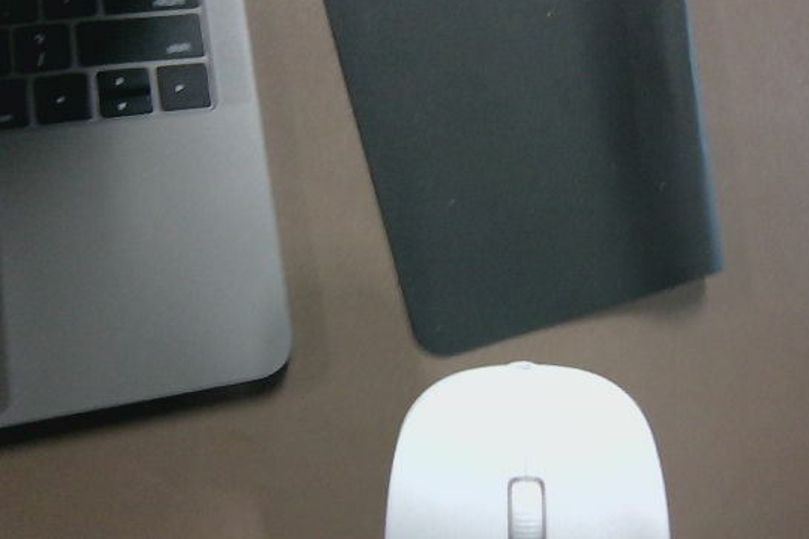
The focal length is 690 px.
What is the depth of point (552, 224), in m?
0.264
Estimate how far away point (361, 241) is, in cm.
25.1
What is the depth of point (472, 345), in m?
0.250
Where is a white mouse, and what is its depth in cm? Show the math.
Pixel: (569, 477)
Edge pixels: (389, 486), (662, 486)
Size in the image = 662 - 389 = 273 px
Real size ≈ 5.2 cm
Distance = focal length · real size / size in the image = 690 · 5.2 / 273 = 13.1 cm
